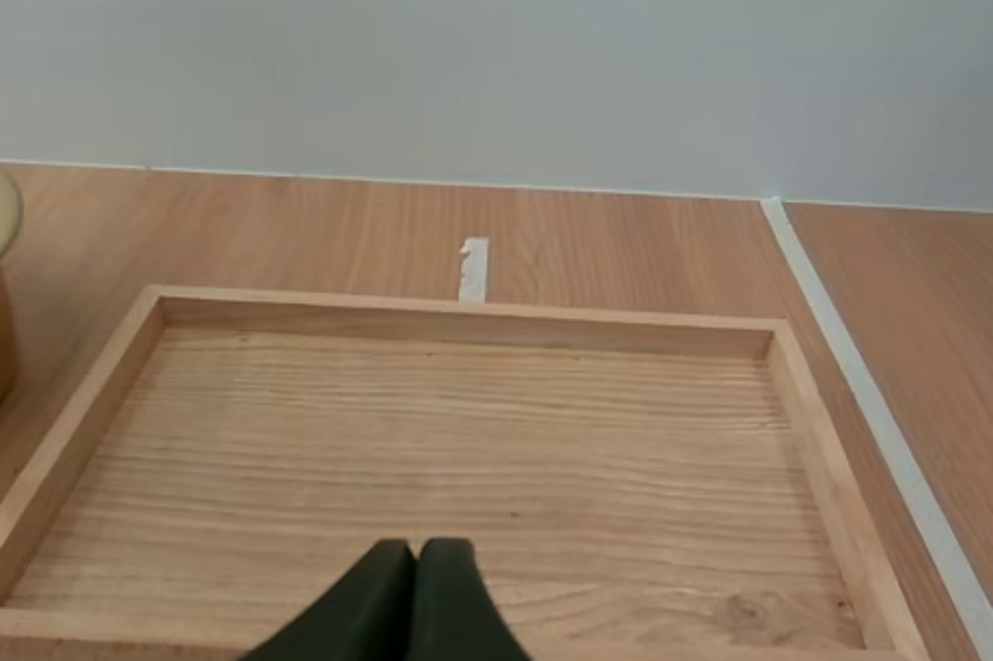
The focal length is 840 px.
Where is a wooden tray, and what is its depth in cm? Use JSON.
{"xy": [642, 470], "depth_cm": 28.9}
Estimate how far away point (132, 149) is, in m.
0.458
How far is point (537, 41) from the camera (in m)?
0.418
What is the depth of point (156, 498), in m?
0.267
